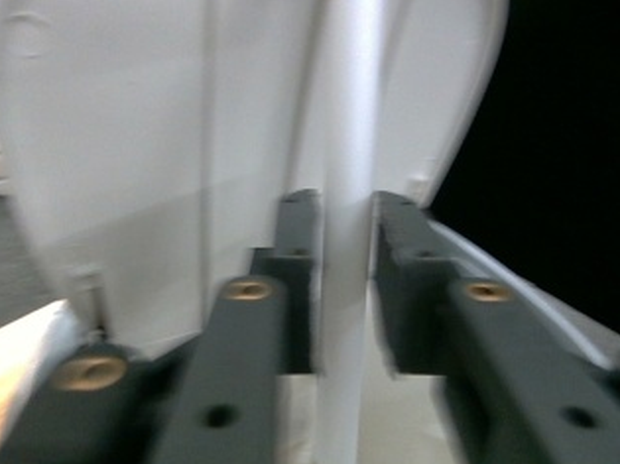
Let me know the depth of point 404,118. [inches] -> 6.4
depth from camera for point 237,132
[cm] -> 13.1
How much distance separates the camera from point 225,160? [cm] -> 13.4
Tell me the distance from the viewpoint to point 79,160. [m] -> 0.105
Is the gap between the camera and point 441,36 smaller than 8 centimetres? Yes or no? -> no
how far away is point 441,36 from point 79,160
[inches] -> 4.7
